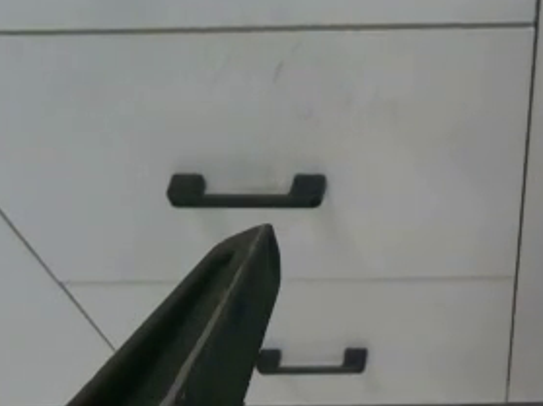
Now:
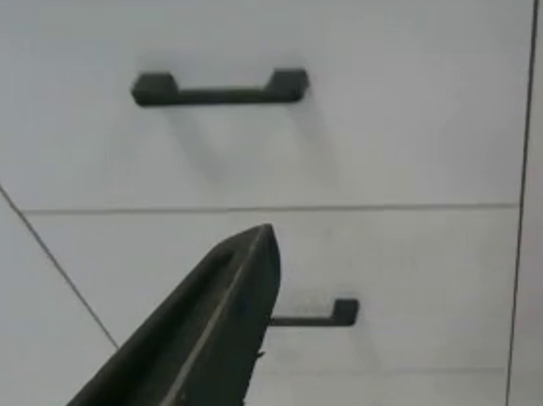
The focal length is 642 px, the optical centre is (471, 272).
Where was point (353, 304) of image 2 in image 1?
[319, 182]
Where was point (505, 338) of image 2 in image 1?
[512, 235]
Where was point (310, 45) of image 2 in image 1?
out of view
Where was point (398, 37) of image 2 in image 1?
out of view
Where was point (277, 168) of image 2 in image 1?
out of view
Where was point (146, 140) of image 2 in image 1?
out of view
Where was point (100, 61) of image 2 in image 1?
out of view
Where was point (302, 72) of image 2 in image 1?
out of view
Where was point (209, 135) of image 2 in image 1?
out of view
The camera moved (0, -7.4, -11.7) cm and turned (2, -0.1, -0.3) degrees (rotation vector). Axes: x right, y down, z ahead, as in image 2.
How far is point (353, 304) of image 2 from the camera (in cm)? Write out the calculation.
Same point in image 1: (319, 182)
Lens distortion: small
Corrected for the turn = (319, 182) rotated by (-2, 0.1, 0.3) degrees = (321, 204)
Shift in y = 204 - 304 = -100 px
Pixels from centre = 204 - 272 = -68 px
Depth = (focal length * move down - pixels from centre * move ahead) / shift = (642 * (-7.4) - (-68) * (-11.7)) / (-100) = (-4750.8 - 795.6) / (-100) = -5546.4 / (-100) = 55.5 cm
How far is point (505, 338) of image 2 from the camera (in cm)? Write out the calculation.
Same point in image 1: (512, 235)
Lens distortion: small
Corrected for the turn = (512, 235) rotated by (-2, 0.1, 0.3) degrees = (513, 258)
Shift in y = 258 - 338 = -80 px
Pixels from centre = 258 - 272 = -14 px
Depth = (focal length * move down - pixels from centre * move ahead) / shift = (642 * (-7.4) - (-14) * (-11.7)) / (-80) = (-4750.8 - 163.8) / (-80) = -4914.6 / (-80) = 61.4 cm
